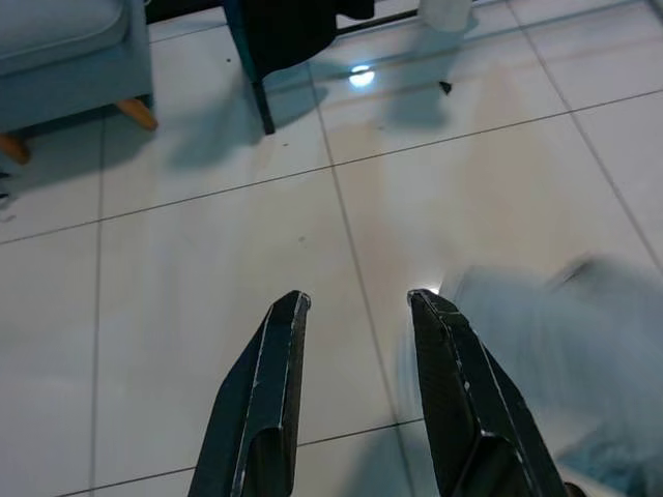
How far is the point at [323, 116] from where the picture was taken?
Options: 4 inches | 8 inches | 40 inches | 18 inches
40 inches
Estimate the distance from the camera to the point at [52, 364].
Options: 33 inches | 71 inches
33 inches
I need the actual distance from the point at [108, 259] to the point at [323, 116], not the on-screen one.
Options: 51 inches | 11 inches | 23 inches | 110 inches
23 inches
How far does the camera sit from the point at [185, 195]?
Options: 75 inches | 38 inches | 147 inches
38 inches
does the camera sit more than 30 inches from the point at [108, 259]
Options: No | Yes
Yes
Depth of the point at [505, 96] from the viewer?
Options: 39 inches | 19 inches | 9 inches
39 inches
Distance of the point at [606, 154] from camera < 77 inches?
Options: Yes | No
Yes
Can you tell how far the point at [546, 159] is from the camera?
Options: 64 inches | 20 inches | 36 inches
36 inches
